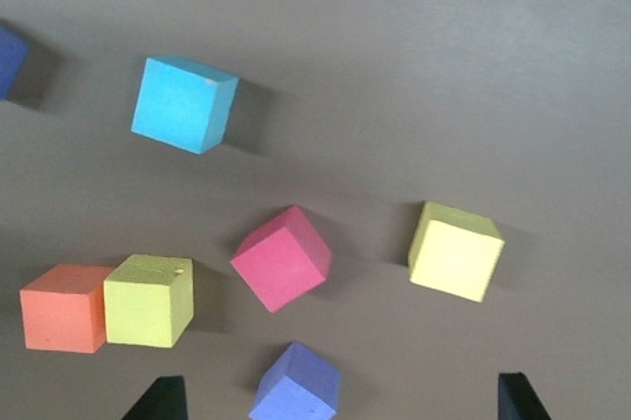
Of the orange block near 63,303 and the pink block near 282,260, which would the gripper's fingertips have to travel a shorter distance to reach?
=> pink block
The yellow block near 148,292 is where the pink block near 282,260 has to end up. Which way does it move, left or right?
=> left
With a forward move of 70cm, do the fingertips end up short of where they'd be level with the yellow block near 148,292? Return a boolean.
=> False
